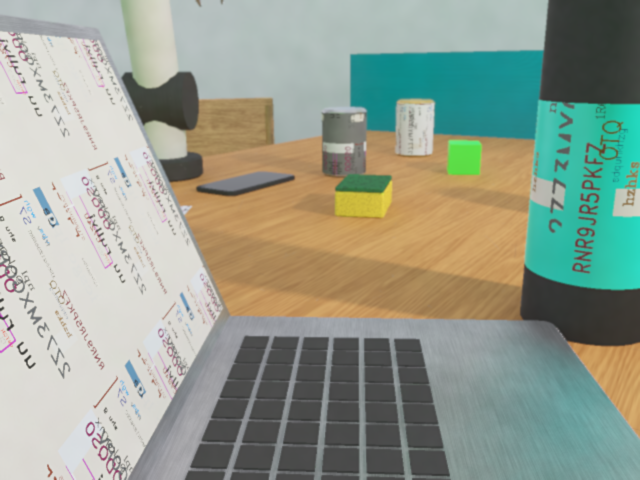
Relative to the camera, the can at (414,127) sits at a depth of one hundred eighteen centimetres.
A string stretched from the phone at (245,183) to the can at (414,127) would measure forty-three centimetres.
The image puts the sponge at (363,196) at a depth of seventy-two centimetres.
From where the picture was taken, the phone at (245,183) is about ninety centimetres away.
The Euclidean distance from the cube at (464,157) to the sponge at (363,196) measures thirty-four centimetres.
The actual distance between the spot at pixel (561,106) and the spot at pixel (369,334) is close to nineteen centimetres.
By my estimate, the cube at (464,157) is ninety-nine centimetres from the camera.
Along the optical axis, the spot at pixel (531,294) is offset behind the spot at pixel (419,368) by eight centimetres.
